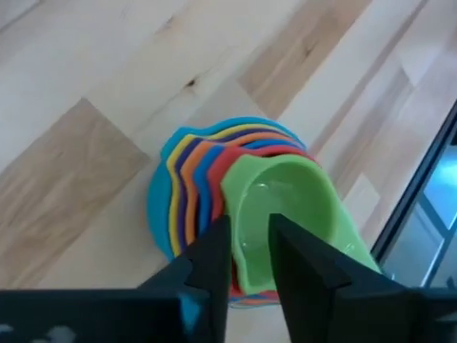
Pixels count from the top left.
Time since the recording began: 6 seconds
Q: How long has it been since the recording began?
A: It has been 6 seconds since the recording began.
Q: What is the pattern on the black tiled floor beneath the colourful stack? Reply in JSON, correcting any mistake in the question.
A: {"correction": "The surface is not black tile; it is light wood made of planks", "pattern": "wood grain"}
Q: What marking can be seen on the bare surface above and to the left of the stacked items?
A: Wood grain with a small dark knot
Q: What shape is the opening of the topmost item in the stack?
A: Rounded
Q: Do we move right or left to line up with the green cup near x=289, y=194?
A: right
